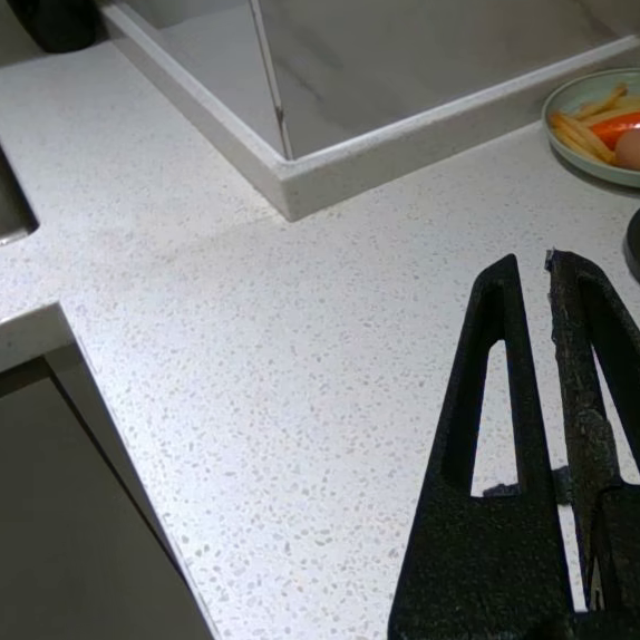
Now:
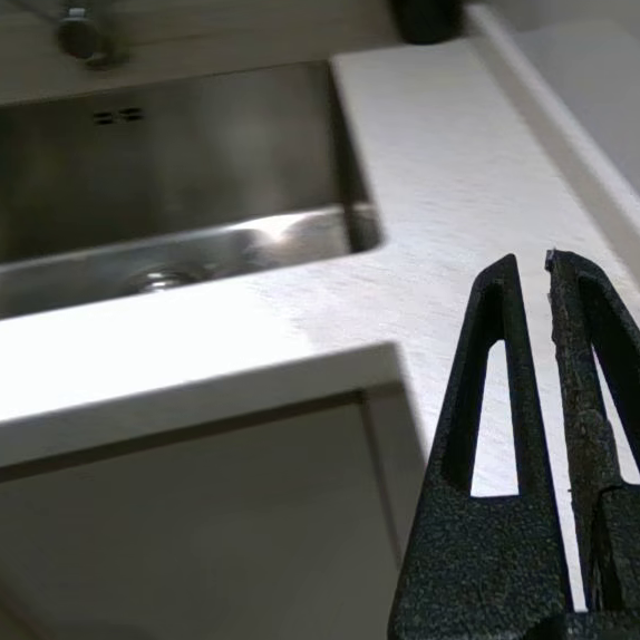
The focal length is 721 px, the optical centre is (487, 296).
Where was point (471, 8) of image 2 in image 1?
[106, 11]
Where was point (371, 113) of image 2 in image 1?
[17, 119]
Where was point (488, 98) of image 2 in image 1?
[137, 88]
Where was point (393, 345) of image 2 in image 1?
[55, 307]
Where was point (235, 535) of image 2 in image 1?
out of view
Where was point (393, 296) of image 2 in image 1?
[50, 267]
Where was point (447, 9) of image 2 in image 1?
[85, 16]
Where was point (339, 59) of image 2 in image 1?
out of view
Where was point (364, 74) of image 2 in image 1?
[5, 86]
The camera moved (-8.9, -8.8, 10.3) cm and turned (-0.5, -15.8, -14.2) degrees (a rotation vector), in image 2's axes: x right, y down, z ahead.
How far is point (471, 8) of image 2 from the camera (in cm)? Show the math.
Match in image 1: (106, 11)
Lens distortion: small
With the camera's turn undone = (106, 11) rotated by (0.5, 15.8, 14.2) degrees = (403, -27)
Parallax in x = 403 − 471 = -68 px
Pixels from centre = 403 − 487 = -84 px
Depth = (focal length × move right − pixels from centre × move ahead) ÷ parallax = (721 × (-8.9) − (-84) × 10.3) ÷ (-68) = (-6416.9 − (-865.2)) ÷ (-68) = -5551.7 ÷ (-68) = 81.6 cm
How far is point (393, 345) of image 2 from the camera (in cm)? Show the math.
Match in image 1: (55, 307)
Lens distortion: small
With the camera's turn undone = (55, 307) rotated by (0.5, 15.8, 14.2) degrees = (300, 228)
Parallax in y = 228 − 345 = -117 px
Pixels from centre = 228 − 296 = -68 px
Depth = (focal length × move down − pixels from centre × move ahead) ÷ parallax = (721 × (-8.8) − (-68) × 10.3) ÷ (-117) = (-6344.8 − (-700.4)) ÷ (-117) = -5644.4 ÷ (-117) = 48.2 cm
